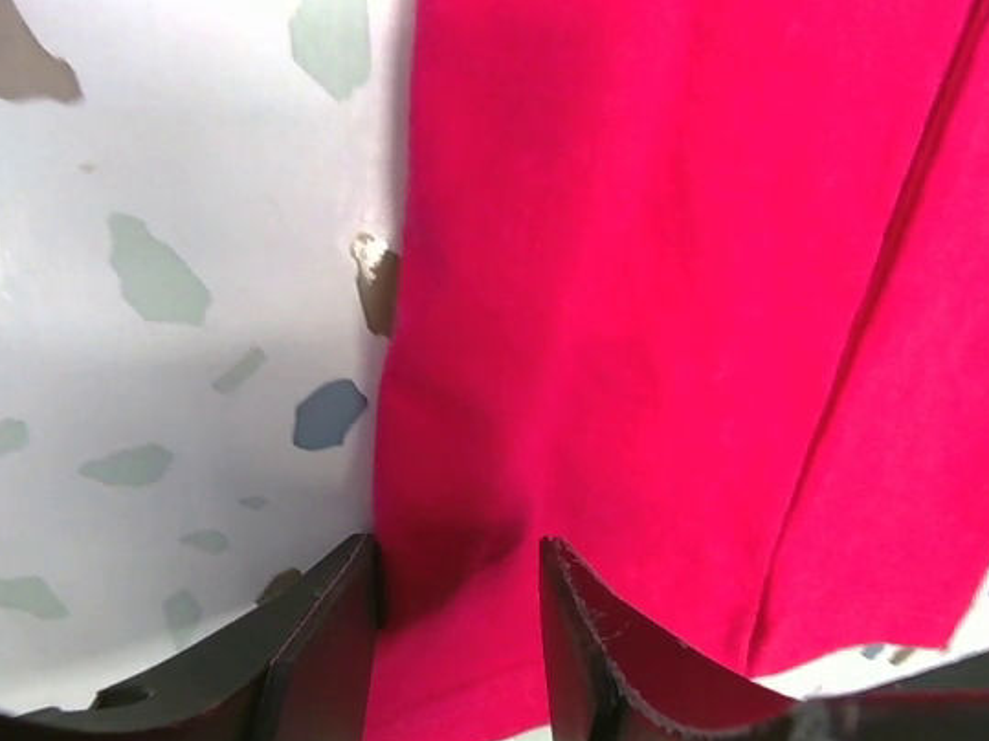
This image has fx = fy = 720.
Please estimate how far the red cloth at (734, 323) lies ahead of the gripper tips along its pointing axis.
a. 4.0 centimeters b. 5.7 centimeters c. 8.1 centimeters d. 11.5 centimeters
a. 4.0 centimeters
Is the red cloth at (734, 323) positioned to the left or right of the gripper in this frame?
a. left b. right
b. right
